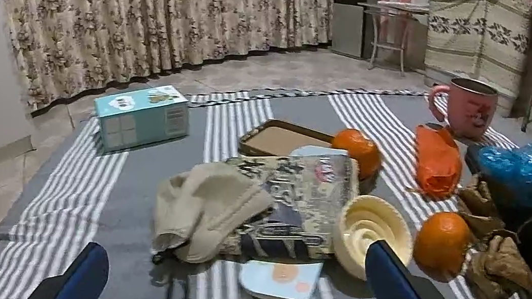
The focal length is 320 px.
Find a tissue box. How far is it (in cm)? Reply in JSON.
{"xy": [148, 114], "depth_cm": 34.9}
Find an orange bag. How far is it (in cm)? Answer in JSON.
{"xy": [437, 149], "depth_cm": 28.8}
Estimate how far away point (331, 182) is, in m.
0.24
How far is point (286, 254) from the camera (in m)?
0.20
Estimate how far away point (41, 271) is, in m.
0.19
